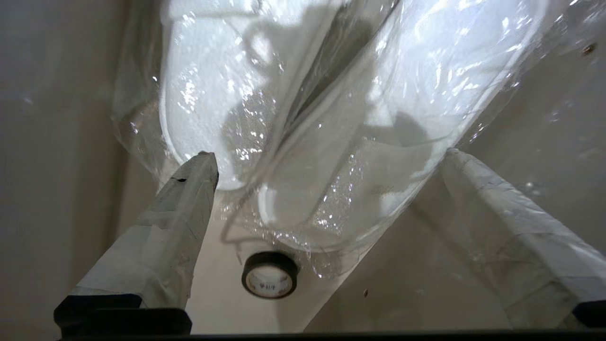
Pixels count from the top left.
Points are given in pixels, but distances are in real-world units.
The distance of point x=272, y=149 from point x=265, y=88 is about 0.047 meters.
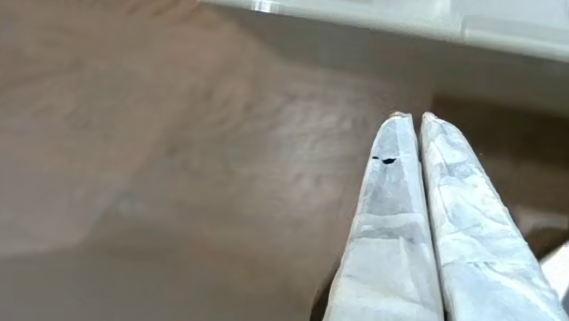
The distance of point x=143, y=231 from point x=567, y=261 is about 0.851 meters.
